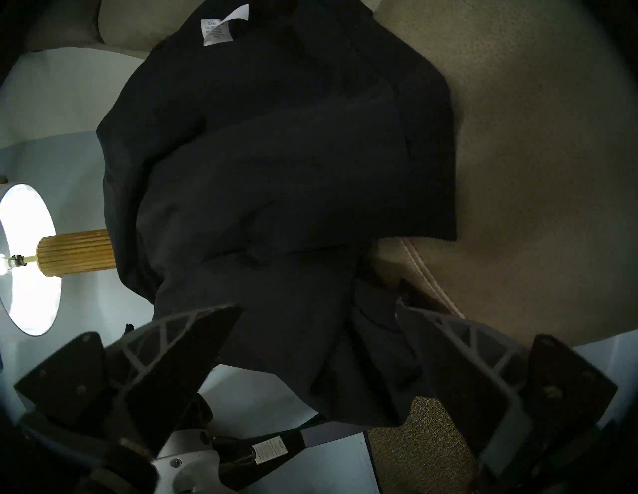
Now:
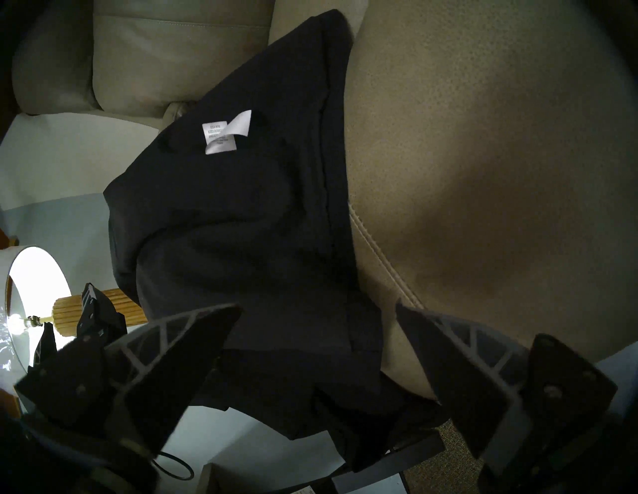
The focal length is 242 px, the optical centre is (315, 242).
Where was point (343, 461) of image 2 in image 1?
[315, 413]
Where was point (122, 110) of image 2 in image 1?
[124, 43]
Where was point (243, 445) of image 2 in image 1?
[220, 389]
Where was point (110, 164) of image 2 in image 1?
[103, 101]
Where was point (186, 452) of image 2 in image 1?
hidden
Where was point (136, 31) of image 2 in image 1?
out of view
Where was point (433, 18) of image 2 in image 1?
out of view
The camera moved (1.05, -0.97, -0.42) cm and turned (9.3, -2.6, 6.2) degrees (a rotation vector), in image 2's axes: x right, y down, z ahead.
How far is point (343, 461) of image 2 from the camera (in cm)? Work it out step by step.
Same point in image 1: (315, 413)
Lens distortion: too large to triangulate
Estimated depth ≈ 88.0 cm
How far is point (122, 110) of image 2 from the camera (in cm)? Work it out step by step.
Same point in image 1: (124, 43)
Lens distortion: too large to triangulate
Estimated depth ≈ 45.4 cm
